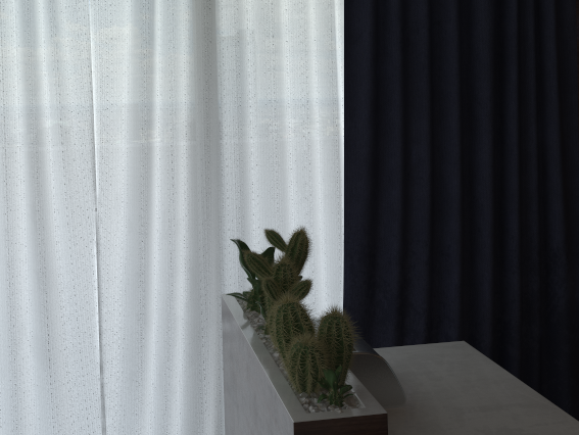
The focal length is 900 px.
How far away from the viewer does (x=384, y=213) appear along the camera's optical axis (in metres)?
3.49

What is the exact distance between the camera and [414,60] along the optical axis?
3.42m

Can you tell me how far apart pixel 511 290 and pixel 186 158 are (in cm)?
136

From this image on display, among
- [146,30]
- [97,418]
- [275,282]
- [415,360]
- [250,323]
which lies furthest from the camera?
[97,418]

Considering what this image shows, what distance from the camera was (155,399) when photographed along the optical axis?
3.46m

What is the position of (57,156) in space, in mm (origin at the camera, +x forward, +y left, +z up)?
(3246, 836, 218)

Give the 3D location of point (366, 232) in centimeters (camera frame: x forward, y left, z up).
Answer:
(344, -29, -5)

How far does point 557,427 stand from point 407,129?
1516mm

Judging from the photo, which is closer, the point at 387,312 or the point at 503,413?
the point at 503,413

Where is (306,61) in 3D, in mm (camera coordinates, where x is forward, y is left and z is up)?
(3361, -66, 585)

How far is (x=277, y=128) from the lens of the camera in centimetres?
335

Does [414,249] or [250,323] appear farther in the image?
[414,249]

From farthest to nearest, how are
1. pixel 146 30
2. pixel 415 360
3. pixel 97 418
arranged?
pixel 97 418 > pixel 146 30 > pixel 415 360

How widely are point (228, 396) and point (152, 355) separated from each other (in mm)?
879

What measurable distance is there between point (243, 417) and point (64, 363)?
1.25 metres

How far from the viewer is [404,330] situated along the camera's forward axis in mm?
3562

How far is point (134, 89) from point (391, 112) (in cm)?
97

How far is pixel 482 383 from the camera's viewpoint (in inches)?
98.1

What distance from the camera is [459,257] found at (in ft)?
11.5

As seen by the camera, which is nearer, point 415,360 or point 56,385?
point 415,360

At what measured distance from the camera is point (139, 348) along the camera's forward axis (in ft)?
11.0

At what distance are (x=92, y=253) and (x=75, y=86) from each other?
61 cm

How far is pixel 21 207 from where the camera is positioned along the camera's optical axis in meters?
3.27
